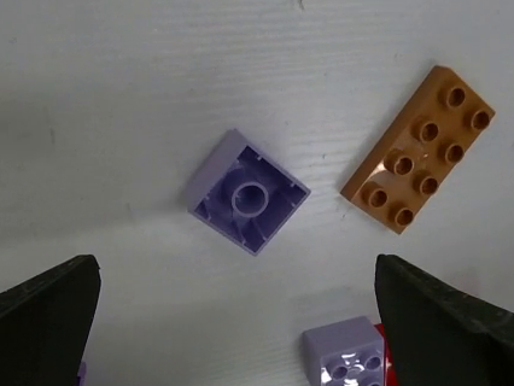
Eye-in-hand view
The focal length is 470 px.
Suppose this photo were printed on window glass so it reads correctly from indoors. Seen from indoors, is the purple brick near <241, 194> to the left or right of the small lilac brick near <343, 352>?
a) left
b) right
a)
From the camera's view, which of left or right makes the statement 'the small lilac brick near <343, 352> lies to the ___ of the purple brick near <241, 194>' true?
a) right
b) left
a)
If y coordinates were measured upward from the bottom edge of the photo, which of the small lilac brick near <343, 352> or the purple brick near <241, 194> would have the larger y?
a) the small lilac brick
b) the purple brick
b)
